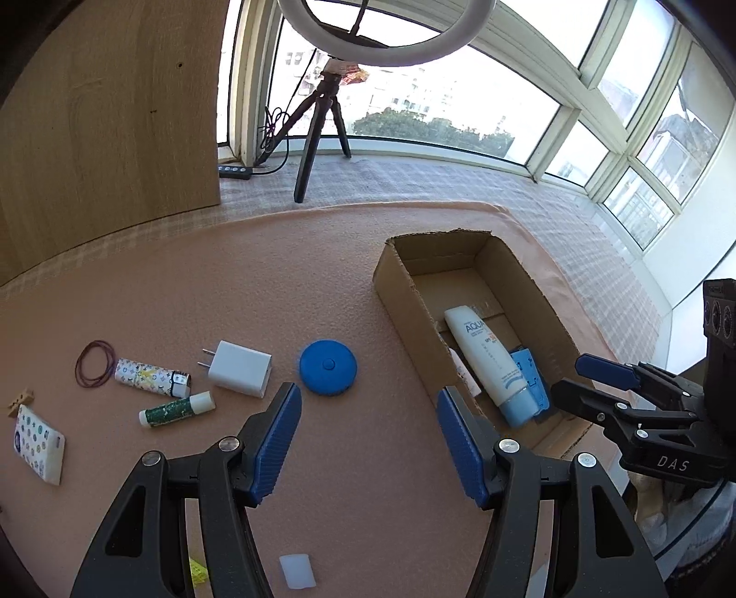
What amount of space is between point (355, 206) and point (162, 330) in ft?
0.989

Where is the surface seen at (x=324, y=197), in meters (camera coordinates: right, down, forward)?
(-0.067, -0.175, 0.394)

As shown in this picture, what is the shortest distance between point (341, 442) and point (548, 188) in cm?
106.0

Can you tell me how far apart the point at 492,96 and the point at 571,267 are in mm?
475

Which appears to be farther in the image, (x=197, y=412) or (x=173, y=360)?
(x=173, y=360)

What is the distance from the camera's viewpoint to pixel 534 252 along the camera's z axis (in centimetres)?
46.8

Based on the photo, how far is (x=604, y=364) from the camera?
0.161 meters

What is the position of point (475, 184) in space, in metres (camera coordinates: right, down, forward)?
(0.249, -0.304, 0.581)

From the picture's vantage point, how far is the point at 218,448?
6.9 centimetres

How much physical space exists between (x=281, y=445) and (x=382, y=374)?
0.584ft

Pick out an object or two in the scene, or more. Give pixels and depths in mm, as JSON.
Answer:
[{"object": "worktop", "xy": [322, 285], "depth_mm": 297}]

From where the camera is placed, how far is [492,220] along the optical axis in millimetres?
488

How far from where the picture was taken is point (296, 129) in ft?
1.457

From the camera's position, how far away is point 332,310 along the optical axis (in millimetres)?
282

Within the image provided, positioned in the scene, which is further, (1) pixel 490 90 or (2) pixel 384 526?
(1) pixel 490 90

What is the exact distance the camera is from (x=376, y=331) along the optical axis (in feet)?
0.926

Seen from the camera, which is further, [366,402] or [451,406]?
[366,402]

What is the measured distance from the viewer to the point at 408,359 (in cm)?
27.3
